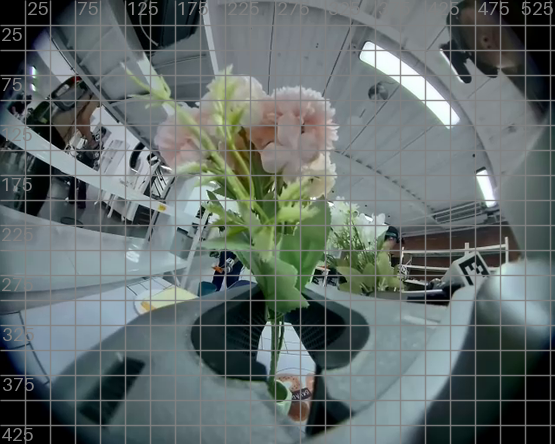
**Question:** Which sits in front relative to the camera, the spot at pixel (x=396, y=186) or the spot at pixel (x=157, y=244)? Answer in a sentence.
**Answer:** I'd say the spot at pixel (x=157, y=244).

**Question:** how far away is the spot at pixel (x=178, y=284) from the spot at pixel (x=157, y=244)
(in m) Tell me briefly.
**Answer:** Best guess: 0.531 m.

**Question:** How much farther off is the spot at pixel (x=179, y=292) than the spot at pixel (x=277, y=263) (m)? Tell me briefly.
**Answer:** Around 0.231 m deeper.

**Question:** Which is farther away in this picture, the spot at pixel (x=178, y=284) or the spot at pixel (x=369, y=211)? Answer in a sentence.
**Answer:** The farther one is the spot at pixel (x=369, y=211).

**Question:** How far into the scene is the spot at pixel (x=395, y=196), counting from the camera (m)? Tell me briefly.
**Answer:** Approximately 2.514 m.

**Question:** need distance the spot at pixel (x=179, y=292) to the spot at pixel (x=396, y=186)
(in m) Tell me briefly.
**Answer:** Estimated: 3.678 m.

